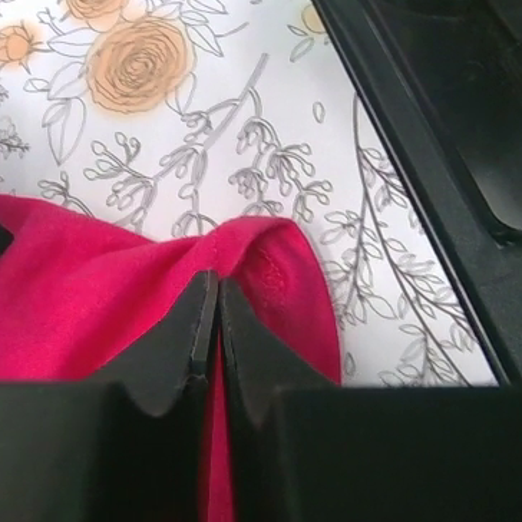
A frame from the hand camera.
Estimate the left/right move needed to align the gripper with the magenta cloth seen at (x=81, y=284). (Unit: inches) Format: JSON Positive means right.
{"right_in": -1.6}

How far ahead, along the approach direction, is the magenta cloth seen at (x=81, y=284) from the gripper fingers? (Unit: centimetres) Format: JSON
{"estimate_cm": 1.1}

